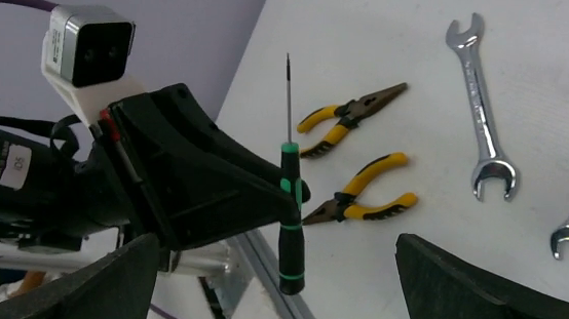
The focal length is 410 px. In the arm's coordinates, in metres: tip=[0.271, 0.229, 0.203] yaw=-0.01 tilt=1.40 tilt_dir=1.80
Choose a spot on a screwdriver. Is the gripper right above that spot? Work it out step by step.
Screwdriver: at (290, 216)
Where the gripper would land: (544, 292)
Gap right in the picture ≈ -0.054 m
Gap up in the picture ≈ 0.036 m
Picture right, in the arm's axes = (cos(yaw), sin(yaw)) = (cos(-0.01), sin(-0.01)) = (1.000, -0.010)
Picture up, in the arm's axes = (-sin(yaw), cos(yaw)) = (0.010, 1.000)
Move = gap right × picture right + gap up × picture up = -0.054 × (1.000, -0.010) + 0.036 × (0.010, 1.000) = (-0.054, 0.037) m
New position = tip + move = (0.271, 0.229) + (-0.054, 0.037) = (0.217, 0.266) m
Distance to move = √((-0.054)² + 0.037²) = 0.065 m
Lined up (within 0.02 m)? 0.065 ≥ 0.02, so no
